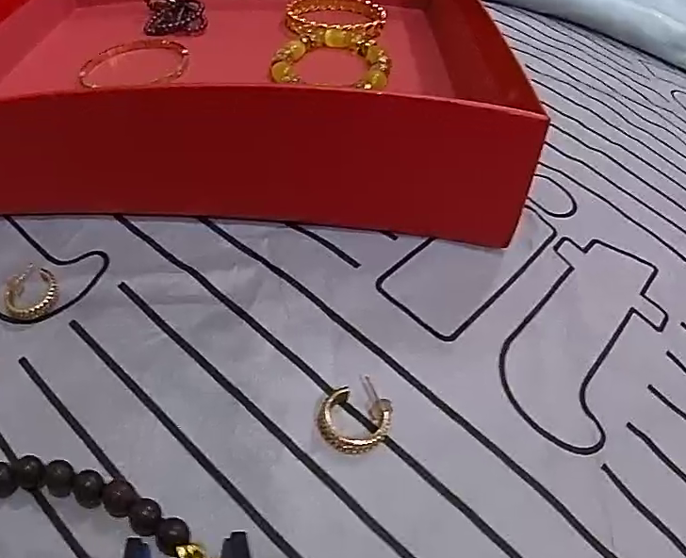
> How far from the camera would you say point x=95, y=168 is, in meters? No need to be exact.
0.17 m.
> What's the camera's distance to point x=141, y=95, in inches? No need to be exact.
6 in.
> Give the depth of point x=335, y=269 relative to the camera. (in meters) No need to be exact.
0.18 m.
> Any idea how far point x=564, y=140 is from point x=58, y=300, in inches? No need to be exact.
9 in.
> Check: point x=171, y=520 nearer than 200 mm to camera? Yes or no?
Yes.
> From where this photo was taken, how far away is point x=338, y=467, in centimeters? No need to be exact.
13 cm.
